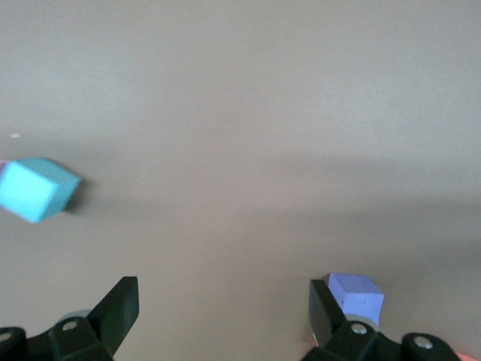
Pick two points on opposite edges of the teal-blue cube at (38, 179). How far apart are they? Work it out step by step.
Physical span ≈ 8.6 cm
Edges: (19, 217), (49, 159)
Span in the image = sqrt((49 - 19)^2 + (217 - 159)^2) = 65 px
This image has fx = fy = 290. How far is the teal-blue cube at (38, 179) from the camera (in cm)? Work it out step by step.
Depth = focal length * physical span / span in the image = 290 * 8.6 / 65 = 38.4 cm
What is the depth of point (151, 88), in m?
0.404
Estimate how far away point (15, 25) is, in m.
0.376
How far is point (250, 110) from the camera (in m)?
0.420
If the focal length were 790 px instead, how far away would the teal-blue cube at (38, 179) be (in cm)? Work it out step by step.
Depth = focal length * physical span / span in the image = 790 * 8.6 / 65 = 104.5 cm
